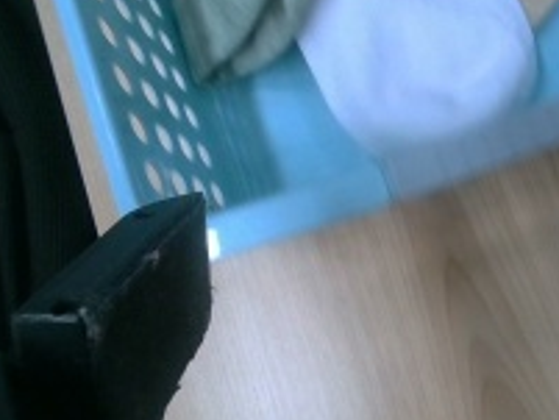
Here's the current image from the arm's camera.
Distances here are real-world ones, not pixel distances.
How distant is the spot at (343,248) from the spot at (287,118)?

0.055 metres

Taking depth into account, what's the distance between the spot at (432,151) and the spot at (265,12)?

0.095 metres

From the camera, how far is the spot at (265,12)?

0.210 metres

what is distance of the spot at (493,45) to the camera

0.203 metres

